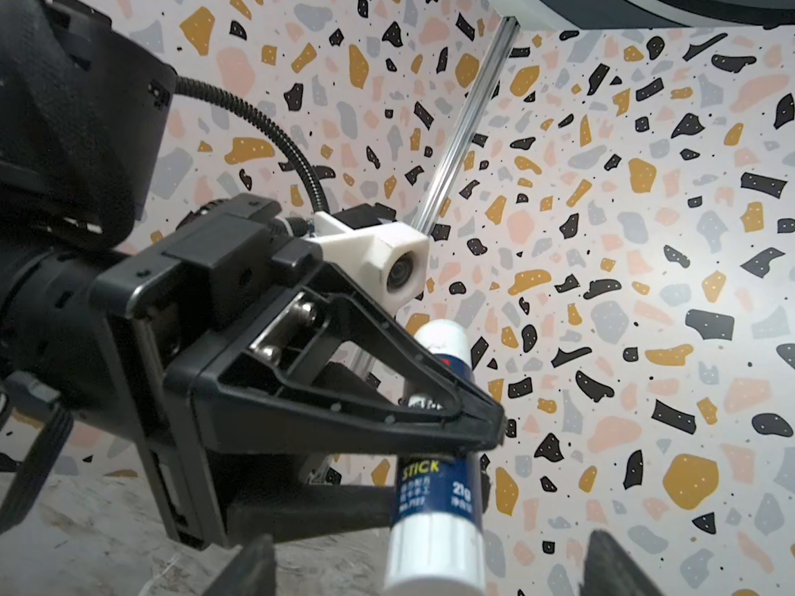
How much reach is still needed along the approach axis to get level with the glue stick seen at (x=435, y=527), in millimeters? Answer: 16 millimeters.
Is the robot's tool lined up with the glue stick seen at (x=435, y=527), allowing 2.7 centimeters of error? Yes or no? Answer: yes
